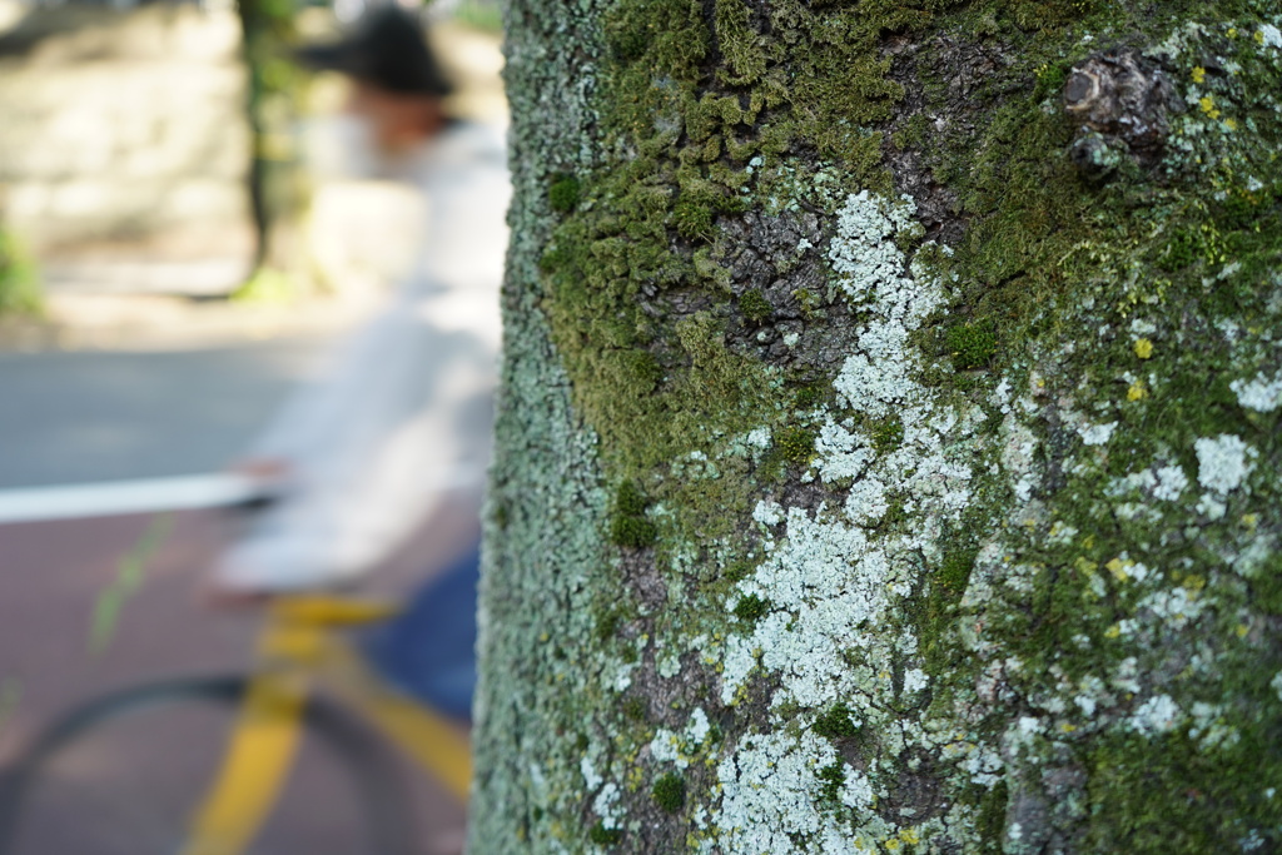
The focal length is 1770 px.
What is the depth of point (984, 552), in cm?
105.1
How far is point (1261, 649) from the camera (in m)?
1.03
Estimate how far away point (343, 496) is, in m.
2.46
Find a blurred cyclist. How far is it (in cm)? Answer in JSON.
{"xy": [394, 376], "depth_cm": 253.9}
